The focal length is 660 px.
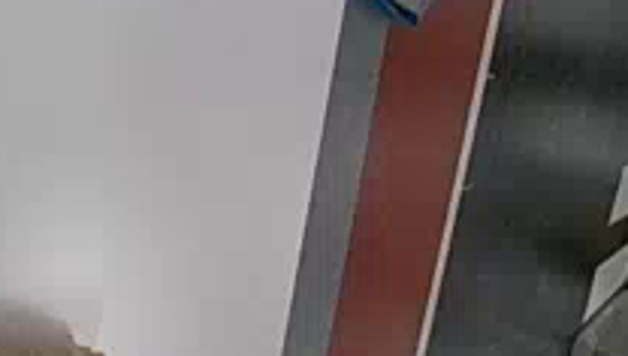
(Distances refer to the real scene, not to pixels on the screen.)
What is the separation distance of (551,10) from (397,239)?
64.96 inches

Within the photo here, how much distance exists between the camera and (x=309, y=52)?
1.463 feet

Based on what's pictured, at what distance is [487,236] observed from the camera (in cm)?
355.5

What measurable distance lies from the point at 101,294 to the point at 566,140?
4322 mm

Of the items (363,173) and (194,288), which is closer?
(194,288)

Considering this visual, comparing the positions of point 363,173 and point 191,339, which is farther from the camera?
point 363,173

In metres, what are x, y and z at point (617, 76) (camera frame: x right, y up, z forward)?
(2.173, 0.749, 5.083)

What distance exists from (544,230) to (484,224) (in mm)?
1184

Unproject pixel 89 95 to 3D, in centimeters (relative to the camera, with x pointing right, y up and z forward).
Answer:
(-11.0, 4.0, 30.6)

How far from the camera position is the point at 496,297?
395.3 cm

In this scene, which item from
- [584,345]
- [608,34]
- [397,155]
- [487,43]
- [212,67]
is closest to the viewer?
[212,67]

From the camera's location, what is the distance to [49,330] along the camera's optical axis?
0.327 meters

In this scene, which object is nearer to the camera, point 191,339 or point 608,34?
point 191,339

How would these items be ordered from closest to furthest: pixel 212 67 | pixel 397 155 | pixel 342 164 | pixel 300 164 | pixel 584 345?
pixel 212 67 < pixel 300 164 < pixel 342 164 < pixel 397 155 < pixel 584 345

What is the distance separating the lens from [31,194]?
295 mm

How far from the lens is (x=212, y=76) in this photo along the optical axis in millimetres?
375

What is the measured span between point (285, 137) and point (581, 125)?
4.483m

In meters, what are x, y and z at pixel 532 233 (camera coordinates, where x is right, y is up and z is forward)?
(1.303, -0.328, 4.256)

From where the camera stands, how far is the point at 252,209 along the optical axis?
441mm

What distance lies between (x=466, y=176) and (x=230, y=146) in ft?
9.143

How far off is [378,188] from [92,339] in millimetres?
2101

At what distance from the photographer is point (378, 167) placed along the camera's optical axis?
2385mm

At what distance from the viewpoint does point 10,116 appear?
27.4cm
